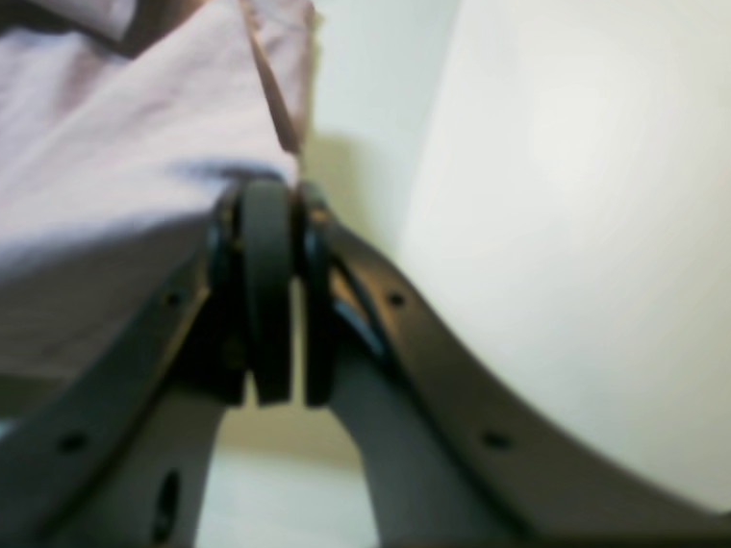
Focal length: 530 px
The scene depth at point (51,22) is 23.0cm.
Along the camera's viewing axis, point (169,347) is 7.1cm out.
Seen from the camera, point (571,246) lies at a depth of 29.4cm.
Point (65,420) has a depth from the camera of 5.7cm.
